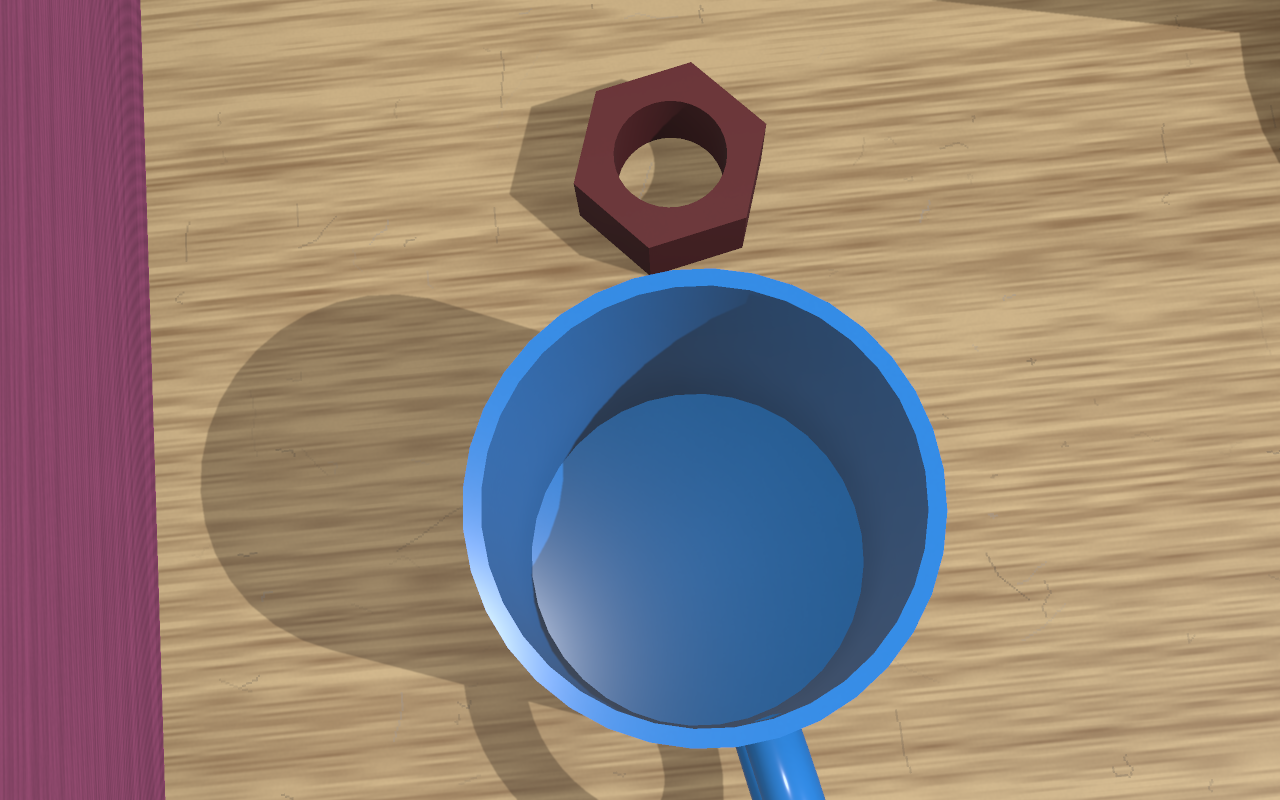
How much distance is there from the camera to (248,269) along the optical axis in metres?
0.327

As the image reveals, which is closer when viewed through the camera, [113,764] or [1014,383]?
[113,764]

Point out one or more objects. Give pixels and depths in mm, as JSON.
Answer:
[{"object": "nut", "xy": [651, 119], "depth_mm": 319}]

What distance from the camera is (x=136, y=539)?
0.987 feet

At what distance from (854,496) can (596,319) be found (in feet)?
0.298

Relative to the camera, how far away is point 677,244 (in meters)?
0.307

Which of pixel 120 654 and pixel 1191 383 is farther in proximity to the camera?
pixel 1191 383

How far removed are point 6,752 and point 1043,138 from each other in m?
0.251

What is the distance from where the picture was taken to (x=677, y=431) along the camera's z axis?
1.021ft

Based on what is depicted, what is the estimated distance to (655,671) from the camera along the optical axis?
30.0 cm

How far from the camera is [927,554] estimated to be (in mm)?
224

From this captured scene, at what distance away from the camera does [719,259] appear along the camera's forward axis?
32.4cm

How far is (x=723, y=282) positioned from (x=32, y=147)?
138mm

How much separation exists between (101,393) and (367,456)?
58 mm

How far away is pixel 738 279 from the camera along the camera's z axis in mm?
234

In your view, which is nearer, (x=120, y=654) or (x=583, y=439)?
(x=120, y=654)

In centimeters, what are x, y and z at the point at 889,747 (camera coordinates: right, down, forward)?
(5.3, 7.4, 29.9)

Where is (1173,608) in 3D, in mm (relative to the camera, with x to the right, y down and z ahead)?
(115, 45, 304)
